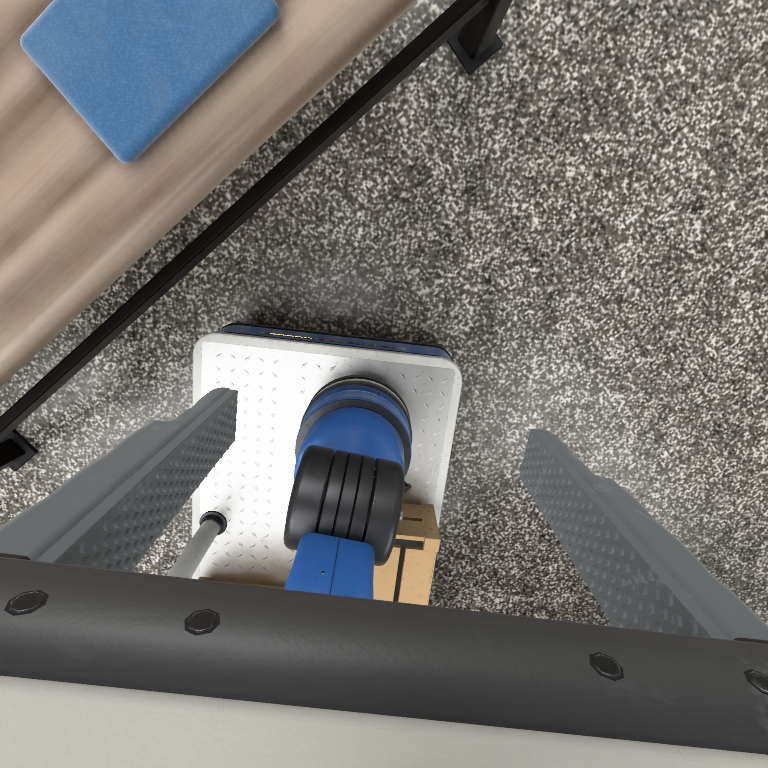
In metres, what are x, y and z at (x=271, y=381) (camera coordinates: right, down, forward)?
(-0.224, -0.005, 0.927)

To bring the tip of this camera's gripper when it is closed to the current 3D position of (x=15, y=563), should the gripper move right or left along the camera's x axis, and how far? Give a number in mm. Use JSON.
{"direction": "left", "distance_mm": 56}

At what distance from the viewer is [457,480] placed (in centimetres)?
127.9

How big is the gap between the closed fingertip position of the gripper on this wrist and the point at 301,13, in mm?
341

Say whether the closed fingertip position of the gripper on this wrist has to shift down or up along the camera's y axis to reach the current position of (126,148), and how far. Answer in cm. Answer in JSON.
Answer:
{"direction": "up", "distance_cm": 20.6}

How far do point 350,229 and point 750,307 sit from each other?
1005mm

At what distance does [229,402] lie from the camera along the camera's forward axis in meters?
0.190

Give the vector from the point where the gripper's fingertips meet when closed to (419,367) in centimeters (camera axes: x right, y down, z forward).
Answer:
(7.1, -5.5, 71.1)

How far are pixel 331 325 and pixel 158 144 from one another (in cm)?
79.4

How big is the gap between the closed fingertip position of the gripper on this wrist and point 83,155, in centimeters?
36.4

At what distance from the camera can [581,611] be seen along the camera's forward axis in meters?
1.393

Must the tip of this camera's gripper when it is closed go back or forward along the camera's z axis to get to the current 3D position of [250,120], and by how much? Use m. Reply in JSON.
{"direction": "forward", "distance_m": 0.165}

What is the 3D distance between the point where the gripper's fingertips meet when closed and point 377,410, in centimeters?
56.1

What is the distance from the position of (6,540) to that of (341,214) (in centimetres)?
109.5

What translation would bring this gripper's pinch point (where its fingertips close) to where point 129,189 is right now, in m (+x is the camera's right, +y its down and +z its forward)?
(-0.210, -0.184, 0.178)

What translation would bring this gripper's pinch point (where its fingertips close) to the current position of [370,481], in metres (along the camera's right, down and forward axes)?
(-0.016, 0.100, 0.375)

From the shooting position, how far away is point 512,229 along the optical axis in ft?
3.624

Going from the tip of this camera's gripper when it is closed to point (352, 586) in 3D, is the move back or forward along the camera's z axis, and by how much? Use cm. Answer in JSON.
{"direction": "forward", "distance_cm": 29.0}

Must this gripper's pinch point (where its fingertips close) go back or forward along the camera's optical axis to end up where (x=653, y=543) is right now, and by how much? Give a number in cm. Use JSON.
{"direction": "back", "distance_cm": 8.4}

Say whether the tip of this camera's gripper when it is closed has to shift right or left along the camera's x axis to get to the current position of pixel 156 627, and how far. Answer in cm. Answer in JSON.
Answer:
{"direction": "left", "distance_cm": 3.0}
